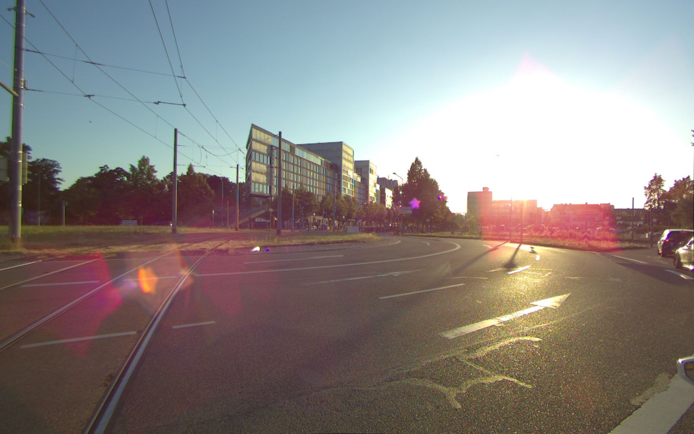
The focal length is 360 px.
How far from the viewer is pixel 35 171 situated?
257ft

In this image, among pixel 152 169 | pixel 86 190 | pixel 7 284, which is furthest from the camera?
pixel 152 169

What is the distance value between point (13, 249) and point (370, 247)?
14302 millimetres

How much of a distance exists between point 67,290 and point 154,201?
66187mm

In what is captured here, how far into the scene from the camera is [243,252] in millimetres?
13957

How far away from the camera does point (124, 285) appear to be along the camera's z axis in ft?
24.4

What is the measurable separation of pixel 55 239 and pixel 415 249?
1713 cm

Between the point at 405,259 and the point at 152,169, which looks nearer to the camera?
the point at 405,259

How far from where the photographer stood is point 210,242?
17.7 metres

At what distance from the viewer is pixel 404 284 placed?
842cm

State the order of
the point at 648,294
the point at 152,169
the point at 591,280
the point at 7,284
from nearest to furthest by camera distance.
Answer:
the point at 7,284, the point at 648,294, the point at 591,280, the point at 152,169

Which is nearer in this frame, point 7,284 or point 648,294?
point 7,284

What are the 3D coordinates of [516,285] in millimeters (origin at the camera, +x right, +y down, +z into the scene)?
(4051, 1532, 8637)

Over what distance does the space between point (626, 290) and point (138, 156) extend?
7658 centimetres

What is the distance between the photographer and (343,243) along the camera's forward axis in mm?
19736

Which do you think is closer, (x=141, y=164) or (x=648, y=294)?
(x=648, y=294)

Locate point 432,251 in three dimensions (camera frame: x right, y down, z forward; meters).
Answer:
(4.14, 1.50, 17.69)

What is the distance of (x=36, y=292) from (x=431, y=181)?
6924cm

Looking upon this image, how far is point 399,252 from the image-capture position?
16.5 meters

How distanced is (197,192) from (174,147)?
43.4 meters

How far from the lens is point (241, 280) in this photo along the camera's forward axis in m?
8.25

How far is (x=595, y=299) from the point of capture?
287 inches

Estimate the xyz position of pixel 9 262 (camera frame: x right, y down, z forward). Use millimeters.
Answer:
(-9519, 1149, 9948)
